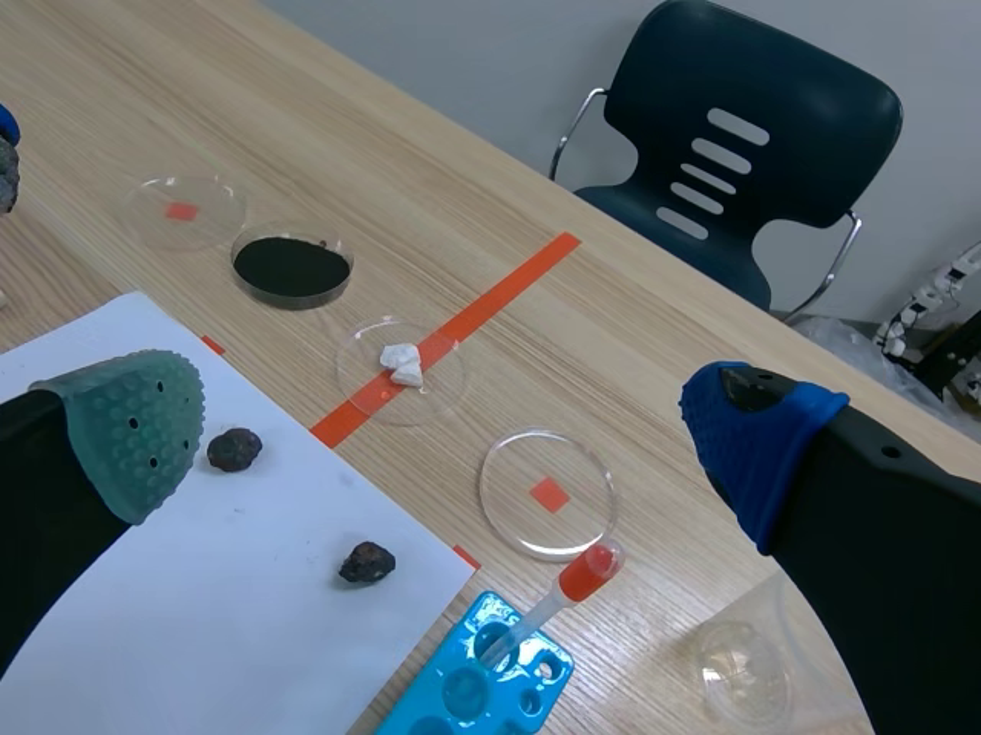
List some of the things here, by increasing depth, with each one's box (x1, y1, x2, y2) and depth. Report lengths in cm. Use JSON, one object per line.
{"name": "plastic dropper", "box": [480, 539, 625, 669], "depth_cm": 19.7}
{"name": "blue test tube rack", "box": [377, 591, 573, 735], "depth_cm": 23.6}
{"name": "clear plastic beaker", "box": [696, 573, 865, 735], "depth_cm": 29.7}
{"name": "white paper sheet", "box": [0, 294, 472, 735], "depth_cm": 29.9}
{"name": "dark rock", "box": [339, 542, 395, 583], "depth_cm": 31.2}
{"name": "dark rock", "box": [207, 427, 262, 472], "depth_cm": 33.7}
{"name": "clear petri dish", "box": [478, 429, 618, 562], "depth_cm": 38.9}
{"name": "white chalk piece", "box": [391, 363, 423, 387], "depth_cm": 40.7}
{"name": "clear petri dish", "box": [336, 315, 468, 426], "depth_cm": 41.0}
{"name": "white chalk piece", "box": [380, 345, 420, 371], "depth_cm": 41.3}
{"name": "petri dish with black powder", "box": [231, 222, 354, 309], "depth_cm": 45.4}
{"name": "clear petri dish", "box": [120, 176, 247, 251], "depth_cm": 46.4}
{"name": "dark green chair", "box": [550, 0, 903, 318], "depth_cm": 103.1}

